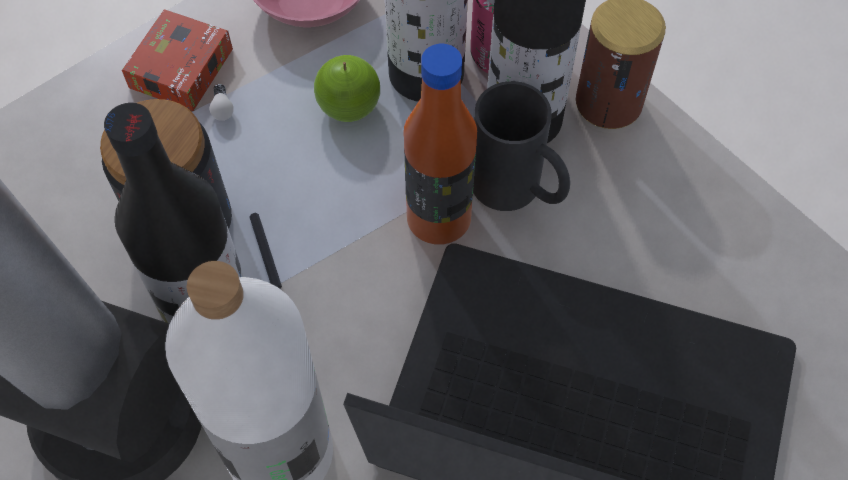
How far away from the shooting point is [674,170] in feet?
3.305

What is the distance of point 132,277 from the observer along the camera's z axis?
955mm

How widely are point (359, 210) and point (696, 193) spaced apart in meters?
0.316

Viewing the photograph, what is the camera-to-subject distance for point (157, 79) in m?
1.023

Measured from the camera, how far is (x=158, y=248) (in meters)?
0.747

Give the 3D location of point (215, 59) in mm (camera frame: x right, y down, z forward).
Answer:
(-206, -178, 1048)

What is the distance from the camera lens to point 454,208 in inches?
36.14

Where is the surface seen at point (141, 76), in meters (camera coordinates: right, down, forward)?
(-0.273, -0.158, 1.025)

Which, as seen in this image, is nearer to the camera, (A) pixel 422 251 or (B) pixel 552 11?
(B) pixel 552 11

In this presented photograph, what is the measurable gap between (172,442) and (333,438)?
131mm

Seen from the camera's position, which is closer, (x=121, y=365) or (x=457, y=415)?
(x=121, y=365)

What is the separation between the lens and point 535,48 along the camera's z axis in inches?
34.91

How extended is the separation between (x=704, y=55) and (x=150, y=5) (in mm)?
1085

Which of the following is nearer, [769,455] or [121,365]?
[121,365]

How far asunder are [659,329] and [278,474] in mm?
350

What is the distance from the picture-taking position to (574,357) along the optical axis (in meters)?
0.903

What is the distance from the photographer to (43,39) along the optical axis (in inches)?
80.85
